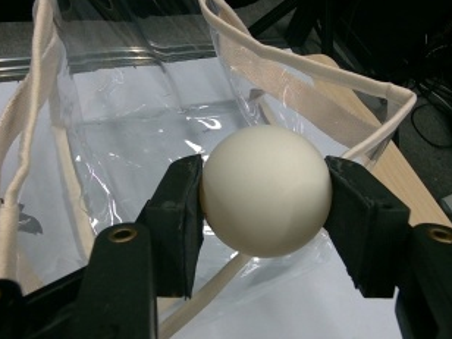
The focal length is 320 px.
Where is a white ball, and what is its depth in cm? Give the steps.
Position in the image: (266, 188)
Endpoints: (201, 190), (330, 190)
Apparent span = 330 - 201 = 129 px
True span ≈ 3.6 cm
Distance from the camera = focal length × true span / apparent span = 320 × 3.6 / 129 = 8.9 cm
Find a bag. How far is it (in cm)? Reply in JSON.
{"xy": [154, 77], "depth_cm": 39.5}
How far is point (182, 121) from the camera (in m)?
0.378
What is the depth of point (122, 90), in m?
0.372
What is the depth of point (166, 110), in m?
0.377
